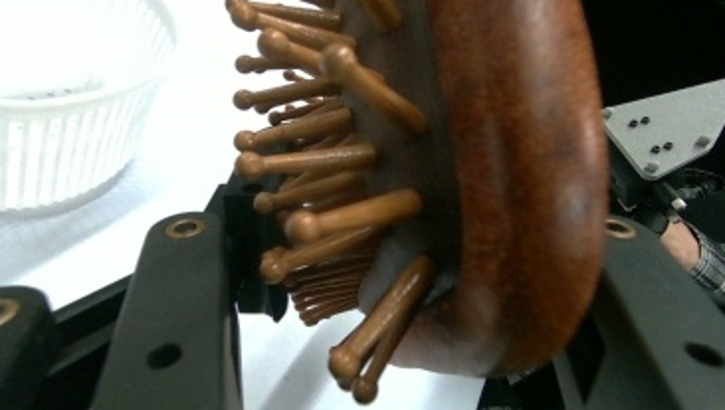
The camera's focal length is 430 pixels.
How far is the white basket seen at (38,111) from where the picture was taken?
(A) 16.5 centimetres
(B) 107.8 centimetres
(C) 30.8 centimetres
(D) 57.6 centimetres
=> (A)
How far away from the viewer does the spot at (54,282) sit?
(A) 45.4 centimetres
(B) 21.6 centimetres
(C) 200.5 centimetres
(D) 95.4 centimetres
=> (B)
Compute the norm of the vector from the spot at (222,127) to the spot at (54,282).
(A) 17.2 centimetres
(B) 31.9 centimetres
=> (A)
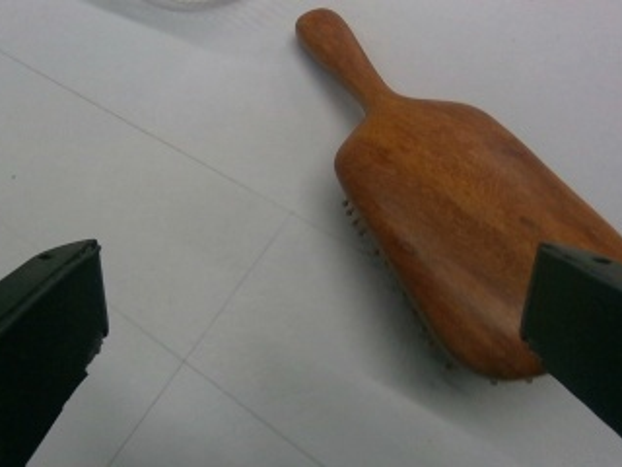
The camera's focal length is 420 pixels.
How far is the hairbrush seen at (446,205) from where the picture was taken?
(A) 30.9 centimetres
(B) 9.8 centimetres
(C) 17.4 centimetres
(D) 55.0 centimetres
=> (C)
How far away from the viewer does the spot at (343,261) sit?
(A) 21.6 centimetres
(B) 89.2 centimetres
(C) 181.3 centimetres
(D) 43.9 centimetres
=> (A)
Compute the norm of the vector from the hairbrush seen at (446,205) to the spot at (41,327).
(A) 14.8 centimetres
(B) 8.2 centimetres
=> (A)
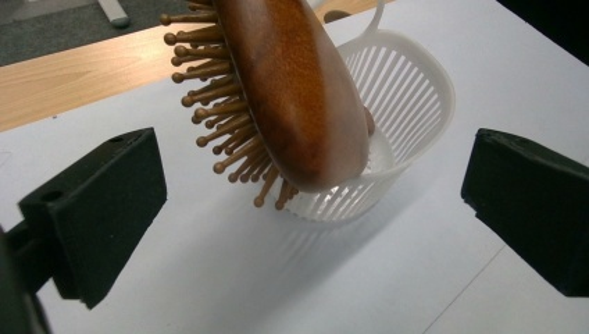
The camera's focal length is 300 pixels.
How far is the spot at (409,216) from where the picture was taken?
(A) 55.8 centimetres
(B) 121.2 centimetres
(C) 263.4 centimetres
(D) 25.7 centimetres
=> (D)
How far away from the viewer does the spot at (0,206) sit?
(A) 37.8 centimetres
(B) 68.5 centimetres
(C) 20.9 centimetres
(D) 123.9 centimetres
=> (C)
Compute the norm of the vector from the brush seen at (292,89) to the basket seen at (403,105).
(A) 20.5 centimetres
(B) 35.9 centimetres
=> (A)
